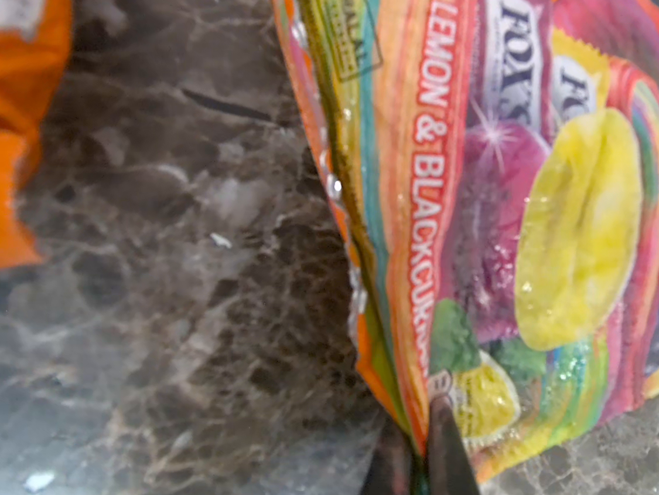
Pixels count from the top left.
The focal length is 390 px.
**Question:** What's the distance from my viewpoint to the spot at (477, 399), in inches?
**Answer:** The camera is 3.3 inches from the spot at (477, 399).

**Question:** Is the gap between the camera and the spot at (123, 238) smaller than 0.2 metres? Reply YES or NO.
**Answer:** YES

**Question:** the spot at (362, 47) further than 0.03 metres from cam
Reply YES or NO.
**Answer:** YES

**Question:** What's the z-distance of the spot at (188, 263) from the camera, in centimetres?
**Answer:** Close to 9.3 centimetres.

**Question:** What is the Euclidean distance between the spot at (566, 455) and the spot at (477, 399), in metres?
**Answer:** They're about 0.079 metres apart.

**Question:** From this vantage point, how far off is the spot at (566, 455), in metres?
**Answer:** About 0.132 metres.

